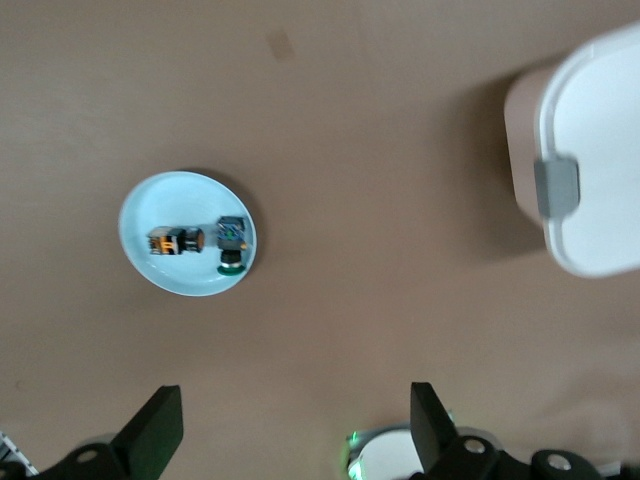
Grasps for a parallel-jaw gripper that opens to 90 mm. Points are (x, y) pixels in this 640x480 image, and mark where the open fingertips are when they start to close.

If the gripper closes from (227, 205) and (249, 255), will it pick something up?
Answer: No

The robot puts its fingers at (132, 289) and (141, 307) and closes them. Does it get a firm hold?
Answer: No

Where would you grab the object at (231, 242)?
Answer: [[210, 233], [266, 229]]

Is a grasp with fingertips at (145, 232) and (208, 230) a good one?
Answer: Yes

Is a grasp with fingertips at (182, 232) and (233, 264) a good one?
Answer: No

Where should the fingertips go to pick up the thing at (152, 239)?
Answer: [[160, 211], [194, 261]]

